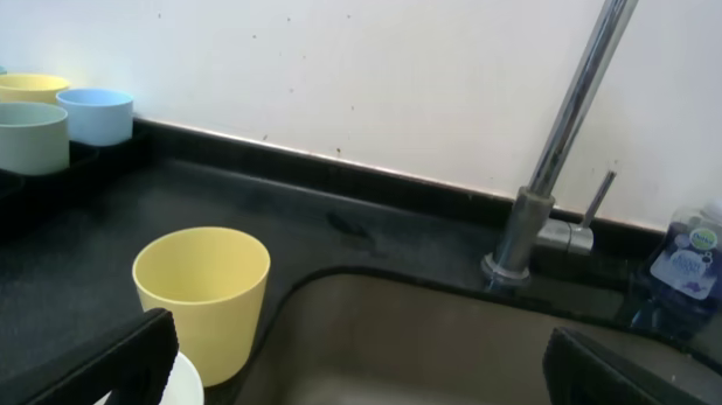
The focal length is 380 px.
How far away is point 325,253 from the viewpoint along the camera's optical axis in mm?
390

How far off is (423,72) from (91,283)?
40.0 cm

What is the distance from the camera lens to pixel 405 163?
0.509 m

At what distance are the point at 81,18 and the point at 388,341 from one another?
1.797 feet

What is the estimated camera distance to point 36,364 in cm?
23.6

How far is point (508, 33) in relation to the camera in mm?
436

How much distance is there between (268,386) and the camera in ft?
0.882

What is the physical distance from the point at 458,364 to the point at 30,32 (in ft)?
2.170

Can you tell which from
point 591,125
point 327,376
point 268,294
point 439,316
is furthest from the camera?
point 591,125

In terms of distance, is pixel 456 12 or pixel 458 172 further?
pixel 458 172

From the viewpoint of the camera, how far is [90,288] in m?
0.297

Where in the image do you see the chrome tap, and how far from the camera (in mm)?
(573,119), 334 mm

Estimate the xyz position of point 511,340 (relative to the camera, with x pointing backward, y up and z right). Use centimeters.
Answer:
(-35.0, -12.7, 13.8)

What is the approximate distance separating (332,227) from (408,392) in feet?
0.670

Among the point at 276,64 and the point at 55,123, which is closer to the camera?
the point at 55,123

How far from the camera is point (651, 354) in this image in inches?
14.06

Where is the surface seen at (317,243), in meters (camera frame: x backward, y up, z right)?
(-0.405, -0.043, -0.046)

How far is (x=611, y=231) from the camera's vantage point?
0.500 meters

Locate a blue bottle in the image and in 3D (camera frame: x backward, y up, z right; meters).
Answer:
(689, 265), at (-0.430, -0.072, 0.373)
